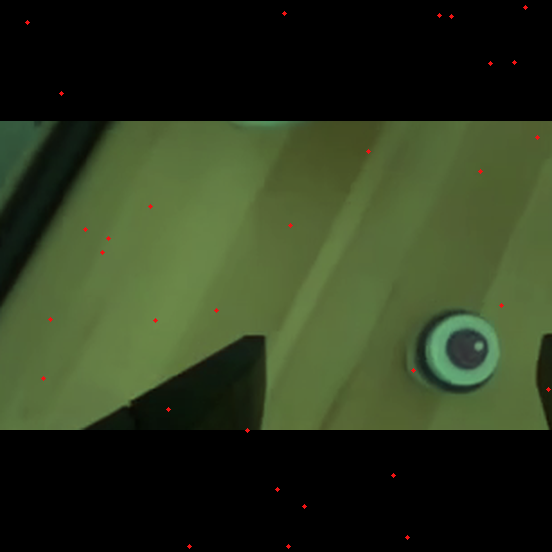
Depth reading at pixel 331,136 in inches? 13.2
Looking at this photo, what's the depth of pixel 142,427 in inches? 2.8
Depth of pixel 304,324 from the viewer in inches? 12.5
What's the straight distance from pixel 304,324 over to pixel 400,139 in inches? 4.7
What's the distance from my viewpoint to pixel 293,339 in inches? 12.5
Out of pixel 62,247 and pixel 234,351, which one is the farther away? pixel 62,247
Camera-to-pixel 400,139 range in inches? 13.0
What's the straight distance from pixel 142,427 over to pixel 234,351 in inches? 1.1
